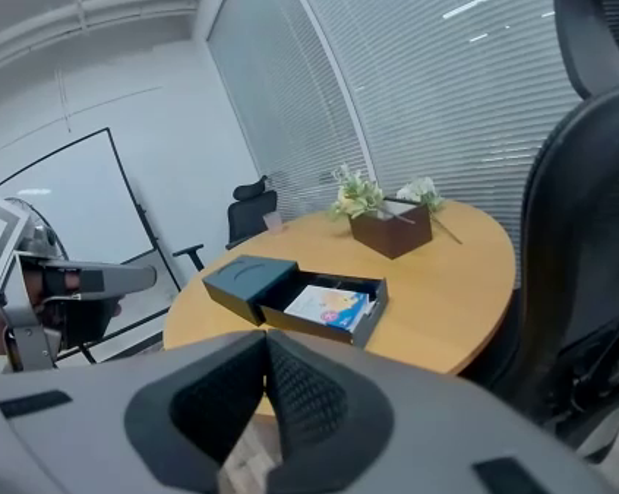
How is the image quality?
Slightly blurry, with wide-angle distortion
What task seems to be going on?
Grippers seem to be being used to handle a dark drawer-style box and its contents on a table.
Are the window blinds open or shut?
The window blinds look shut.
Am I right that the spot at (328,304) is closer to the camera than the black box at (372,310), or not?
No
